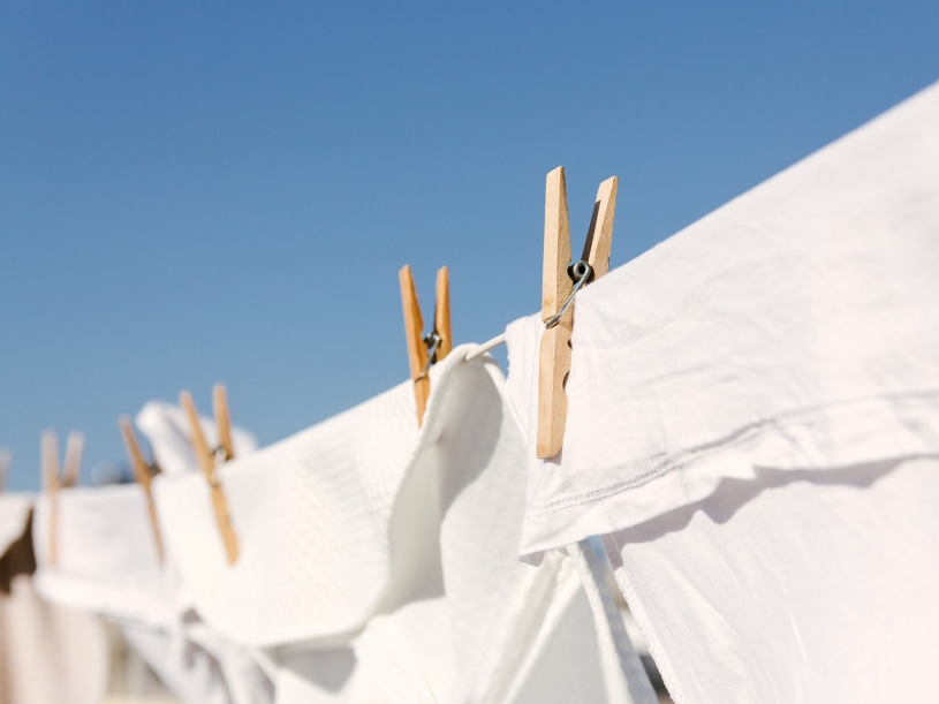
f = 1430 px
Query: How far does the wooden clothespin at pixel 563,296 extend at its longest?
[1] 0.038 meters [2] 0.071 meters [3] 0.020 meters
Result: 2
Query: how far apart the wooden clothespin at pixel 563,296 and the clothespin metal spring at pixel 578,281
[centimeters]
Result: 0.5 centimeters
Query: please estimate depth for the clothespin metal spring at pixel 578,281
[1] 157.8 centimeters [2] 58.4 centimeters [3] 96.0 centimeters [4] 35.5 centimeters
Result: 4
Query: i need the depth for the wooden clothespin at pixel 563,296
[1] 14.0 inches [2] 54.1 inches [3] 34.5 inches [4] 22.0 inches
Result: 1
